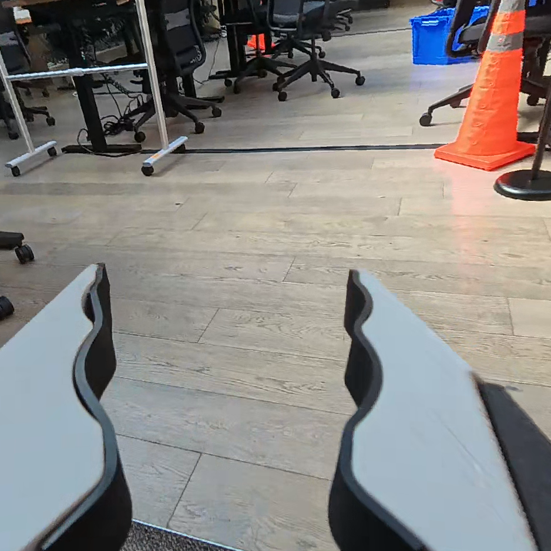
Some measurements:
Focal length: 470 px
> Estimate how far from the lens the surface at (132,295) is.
roughly 145 cm
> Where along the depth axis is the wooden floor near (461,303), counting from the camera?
roughly 129 cm
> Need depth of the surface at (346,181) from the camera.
roughly 213 cm
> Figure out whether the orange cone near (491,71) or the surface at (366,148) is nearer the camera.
the orange cone near (491,71)
